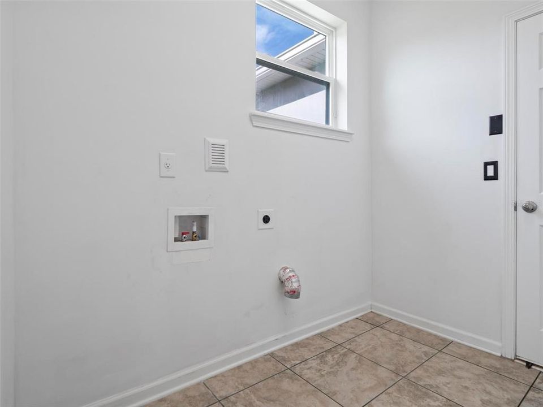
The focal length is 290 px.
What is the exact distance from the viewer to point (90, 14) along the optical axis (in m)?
1.20

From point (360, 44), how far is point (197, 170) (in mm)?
1756

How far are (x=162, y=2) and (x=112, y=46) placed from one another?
340mm

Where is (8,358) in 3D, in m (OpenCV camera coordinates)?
(-0.92, 0.54, 1.02)

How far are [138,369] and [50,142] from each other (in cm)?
104

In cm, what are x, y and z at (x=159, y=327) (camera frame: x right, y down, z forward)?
(-53, 59, 138)

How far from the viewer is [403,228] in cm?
221

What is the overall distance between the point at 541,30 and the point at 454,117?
0.56m

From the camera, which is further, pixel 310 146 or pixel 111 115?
pixel 310 146

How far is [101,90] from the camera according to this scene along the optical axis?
4.03 ft

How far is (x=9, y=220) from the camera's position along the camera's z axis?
102 cm

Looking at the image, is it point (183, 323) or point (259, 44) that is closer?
point (183, 323)

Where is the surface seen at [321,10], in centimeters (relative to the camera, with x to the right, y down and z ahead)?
(36, -137, 208)

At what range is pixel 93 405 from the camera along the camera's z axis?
4.02 ft

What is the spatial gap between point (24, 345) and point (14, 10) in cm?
122

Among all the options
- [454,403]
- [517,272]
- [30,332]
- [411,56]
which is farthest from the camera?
[411,56]

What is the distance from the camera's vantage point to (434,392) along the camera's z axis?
1.40 metres

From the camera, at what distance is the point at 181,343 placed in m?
1.45

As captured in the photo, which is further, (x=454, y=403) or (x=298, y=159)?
(x=298, y=159)

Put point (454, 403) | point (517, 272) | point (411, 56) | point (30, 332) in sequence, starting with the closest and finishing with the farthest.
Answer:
1. point (30, 332)
2. point (454, 403)
3. point (517, 272)
4. point (411, 56)

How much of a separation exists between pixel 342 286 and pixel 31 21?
87.9 inches

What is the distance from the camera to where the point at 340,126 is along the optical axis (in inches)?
89.4

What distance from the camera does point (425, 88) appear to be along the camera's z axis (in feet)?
6.81
